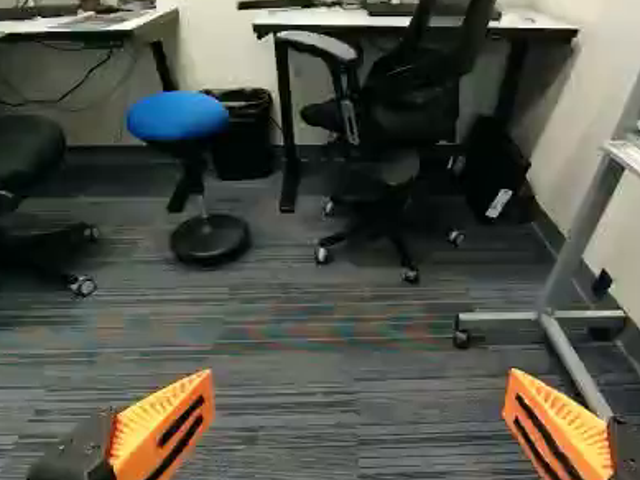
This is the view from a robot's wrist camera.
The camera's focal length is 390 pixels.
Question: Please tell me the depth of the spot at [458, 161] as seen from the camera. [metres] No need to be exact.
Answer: I'd say 2.2 meters.

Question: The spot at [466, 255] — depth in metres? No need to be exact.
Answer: Looks like 1.6 meters.

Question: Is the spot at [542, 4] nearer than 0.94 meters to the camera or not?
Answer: no

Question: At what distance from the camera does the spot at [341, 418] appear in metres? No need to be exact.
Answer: Its depth is about 1.0 meters.

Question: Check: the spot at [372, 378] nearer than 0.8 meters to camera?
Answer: no

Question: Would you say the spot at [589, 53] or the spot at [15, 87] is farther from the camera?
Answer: the spot at [15, 87]

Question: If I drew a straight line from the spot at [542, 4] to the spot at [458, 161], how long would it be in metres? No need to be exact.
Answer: About 0.8 meters.

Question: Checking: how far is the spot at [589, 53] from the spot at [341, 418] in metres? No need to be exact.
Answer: About 1.6 meters, straight-line.

